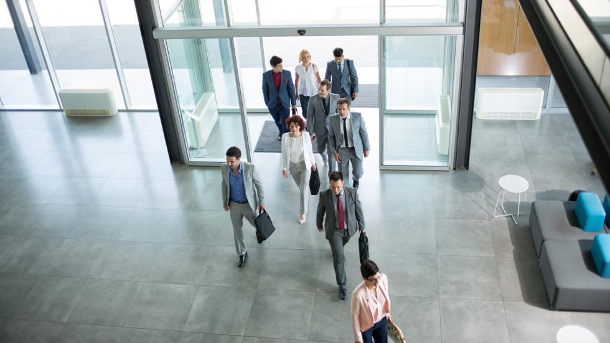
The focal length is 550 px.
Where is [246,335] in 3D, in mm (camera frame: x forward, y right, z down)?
(6219, -660, 1842)

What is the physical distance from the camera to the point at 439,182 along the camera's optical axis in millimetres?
8570

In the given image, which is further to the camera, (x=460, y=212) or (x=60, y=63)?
(x=60, y=63)

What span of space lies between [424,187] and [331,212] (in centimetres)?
285

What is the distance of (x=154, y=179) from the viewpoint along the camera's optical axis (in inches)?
364

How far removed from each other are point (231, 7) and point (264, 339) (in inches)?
190

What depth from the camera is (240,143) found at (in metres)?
9.41

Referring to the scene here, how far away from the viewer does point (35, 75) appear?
40.8 feet

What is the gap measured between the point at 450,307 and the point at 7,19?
34.9ft

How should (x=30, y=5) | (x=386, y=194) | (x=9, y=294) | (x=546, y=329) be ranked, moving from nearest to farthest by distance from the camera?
(x=546, y=329) < (x=9, y=294) < (x=386, y=194) < (x=30, y=5)

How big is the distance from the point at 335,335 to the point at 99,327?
277 centimetres

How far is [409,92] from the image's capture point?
8.48m

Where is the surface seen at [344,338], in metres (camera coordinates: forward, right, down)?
(6.04, 0.43, 1.83)

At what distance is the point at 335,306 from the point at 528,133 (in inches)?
213

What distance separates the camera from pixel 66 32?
11648 mm

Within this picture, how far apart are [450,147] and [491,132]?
1662 mm

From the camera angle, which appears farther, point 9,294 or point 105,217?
point 105,217

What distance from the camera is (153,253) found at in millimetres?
7559

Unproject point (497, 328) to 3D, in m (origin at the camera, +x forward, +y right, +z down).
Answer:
(6.04, 2.09, 1.71)

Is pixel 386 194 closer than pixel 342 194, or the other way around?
pixel 342 194

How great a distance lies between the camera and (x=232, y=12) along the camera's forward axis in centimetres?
823

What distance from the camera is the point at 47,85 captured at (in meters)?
12.4

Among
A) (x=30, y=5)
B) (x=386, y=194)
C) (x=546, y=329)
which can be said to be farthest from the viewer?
(x=30, y=5)
